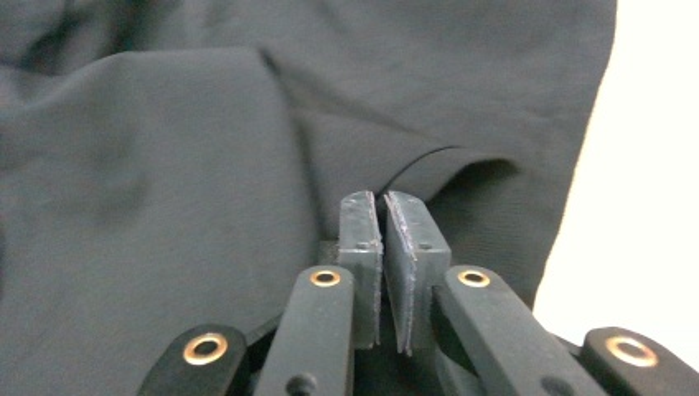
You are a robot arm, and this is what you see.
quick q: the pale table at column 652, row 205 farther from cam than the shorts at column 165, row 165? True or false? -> false
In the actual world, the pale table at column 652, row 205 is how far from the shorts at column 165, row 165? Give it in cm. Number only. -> 18.7
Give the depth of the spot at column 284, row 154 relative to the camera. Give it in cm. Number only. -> 13.7
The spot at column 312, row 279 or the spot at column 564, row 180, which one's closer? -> spot at column 312, row 279
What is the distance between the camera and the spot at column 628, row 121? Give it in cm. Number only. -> 14.3
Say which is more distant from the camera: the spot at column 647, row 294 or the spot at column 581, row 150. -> spot at column 581, row 150
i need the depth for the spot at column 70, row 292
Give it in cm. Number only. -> 13.1
